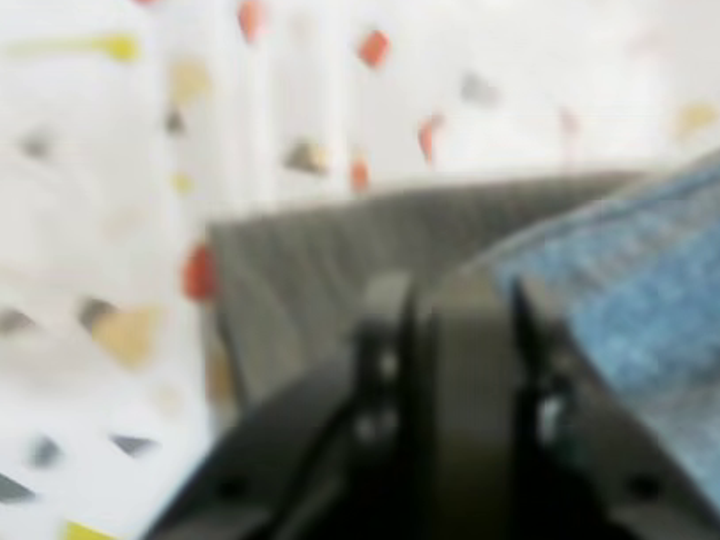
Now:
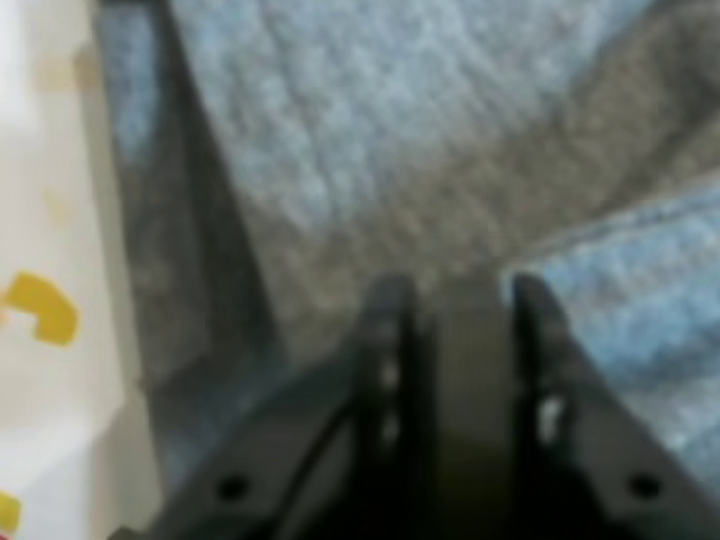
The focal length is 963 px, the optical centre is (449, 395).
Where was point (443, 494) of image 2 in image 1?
on the gripper
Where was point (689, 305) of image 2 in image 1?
moved
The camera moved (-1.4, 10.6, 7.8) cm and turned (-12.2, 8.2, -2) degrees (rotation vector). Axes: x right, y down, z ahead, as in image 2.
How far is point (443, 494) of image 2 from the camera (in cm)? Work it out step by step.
Same point in image 1: it moves with the camera, so can't triangulate
Depth: about 9.8 cm
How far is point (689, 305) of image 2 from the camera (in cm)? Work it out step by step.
Same point in image 1: it moved, so can't triangulate
Depth: about 16.0 cm
